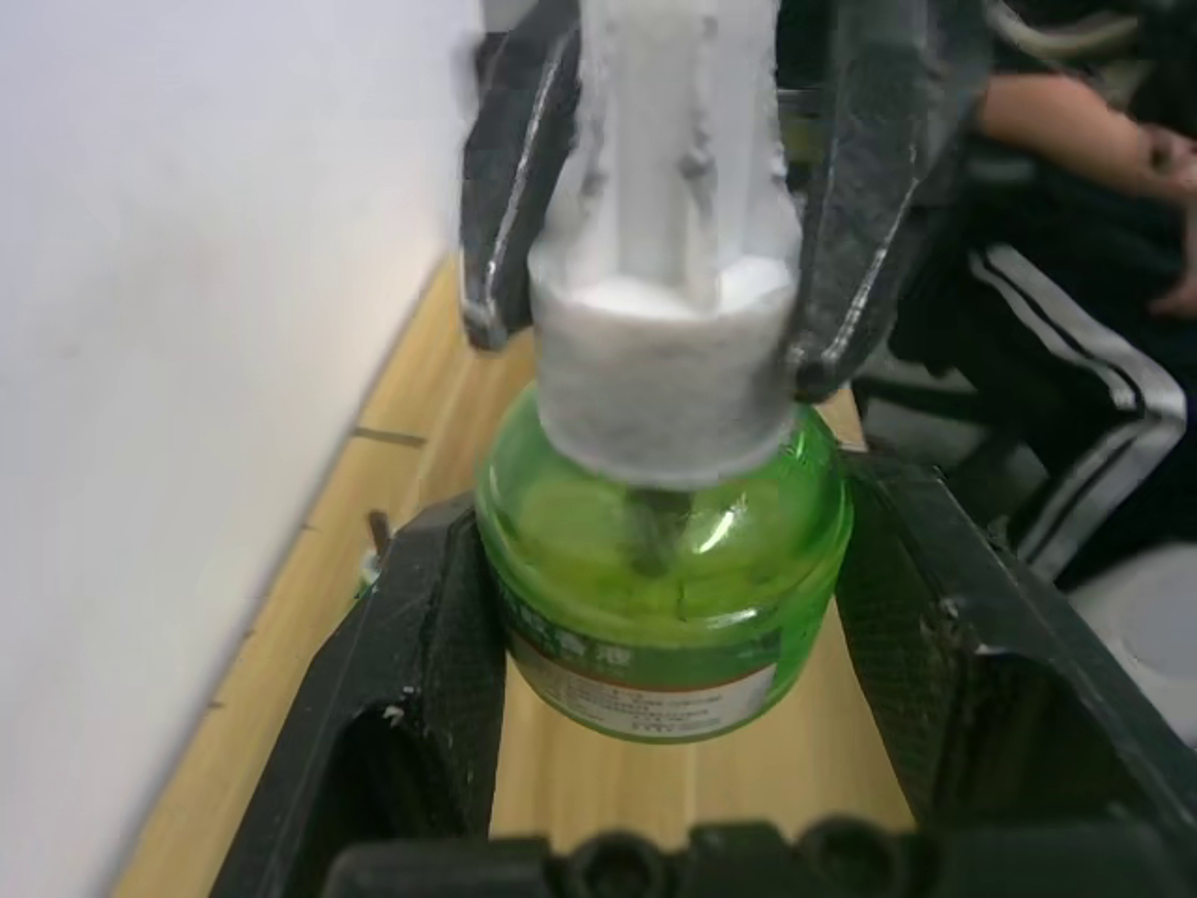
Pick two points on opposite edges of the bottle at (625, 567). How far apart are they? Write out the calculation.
Actual size ≈ 3.6 cm
Opposite edges: (487, 557), (834, 583)
Size in the image = √((834 − 487)² + (583 − 557)²) = 348 px
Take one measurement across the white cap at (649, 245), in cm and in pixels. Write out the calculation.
Actual size ≈ 2.2 cm
Opposite edges: (535, 245), (799, 245)
Size in the image = 799 − 535 = 264 px
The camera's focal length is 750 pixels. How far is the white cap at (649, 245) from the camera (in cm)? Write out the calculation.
Depth = focal length × actual size ÷ size in the image = 750 × 2.2 ÷ 264 = 6.3 cm
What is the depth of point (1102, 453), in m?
0.77
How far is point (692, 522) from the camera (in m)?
0.07
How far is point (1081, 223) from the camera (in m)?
0.81
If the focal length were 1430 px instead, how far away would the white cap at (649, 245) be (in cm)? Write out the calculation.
Depth = focal length × actual size ÷ size in the image = 1430 × 2.2 ÷ 264 = 11.9 cm
